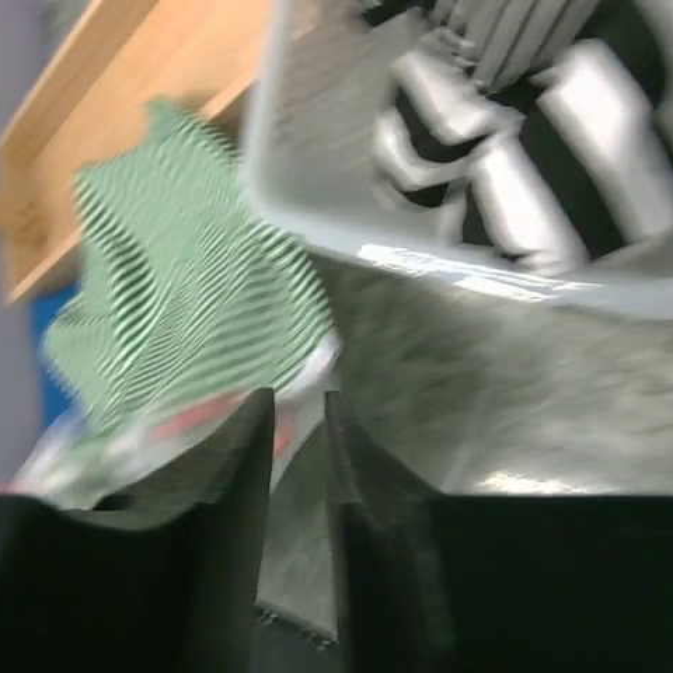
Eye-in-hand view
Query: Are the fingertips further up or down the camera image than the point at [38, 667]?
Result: Up.
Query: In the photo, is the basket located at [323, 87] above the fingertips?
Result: Yes.
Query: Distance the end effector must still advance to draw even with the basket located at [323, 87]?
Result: 9.9in.
